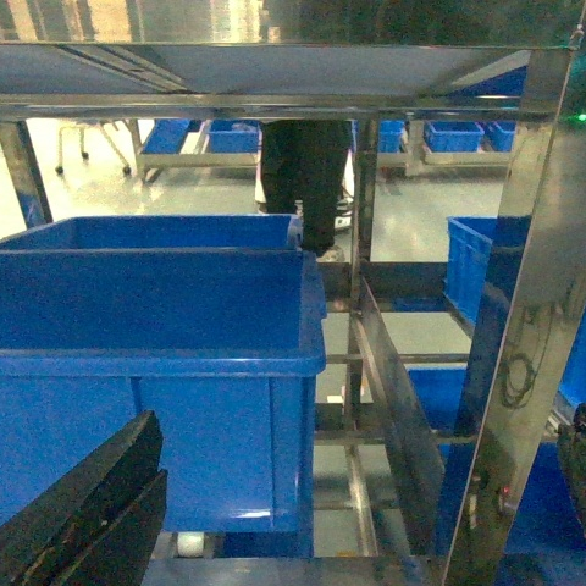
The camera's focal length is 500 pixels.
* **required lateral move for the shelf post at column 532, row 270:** Right.
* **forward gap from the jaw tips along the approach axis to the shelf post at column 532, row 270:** 0.128 meters.
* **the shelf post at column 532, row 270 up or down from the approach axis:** Down.
